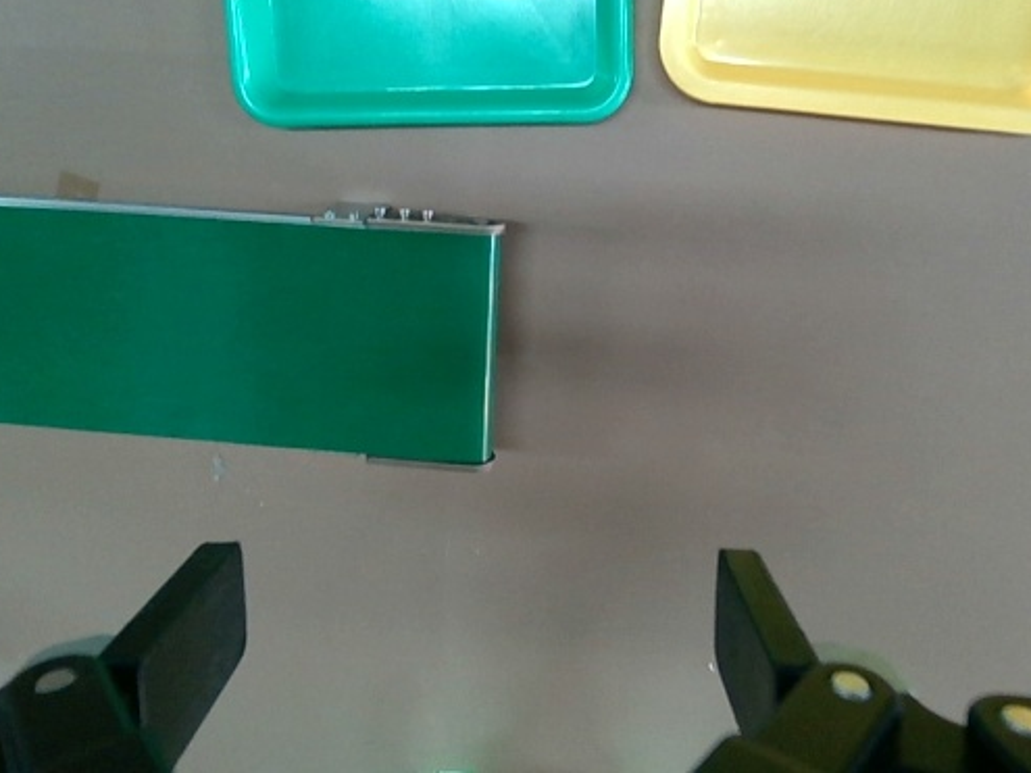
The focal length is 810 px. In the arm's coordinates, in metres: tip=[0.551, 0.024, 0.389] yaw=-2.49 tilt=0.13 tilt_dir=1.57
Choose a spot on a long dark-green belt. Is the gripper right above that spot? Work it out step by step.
Long dark-green belt: pixel (184, 326)
Going straight down, the gripper lands at: (562, 239)
Offset right in the image ≈ -0.234 m
Offset up in the image ≈ -0.042 m
Image right, in the arm's axes = (cos(yaw), sin(yaw)) = (cos(-2.49), sin(-2.49)) = (-0.795, -0.606)
Image up, in the arm's axes = (-sin(yaw), cos(yaw)) = (0.606, -0.795)
Move = offset right × image right + offset up × image up = -0.234 × (-0.795, -0.606) + (-0.042) × (0.606, -0.795) = (0.161, 0.175) m
New position = tip + move = (0.551, 0.024) + (0.161, 0.175) = (0.712, 0.199) m
Length of the move = √(0.161² + 0.175²) = 0.238 m
Lined up (within 0.02 m)? 0.238 ≥ 0.02, so no
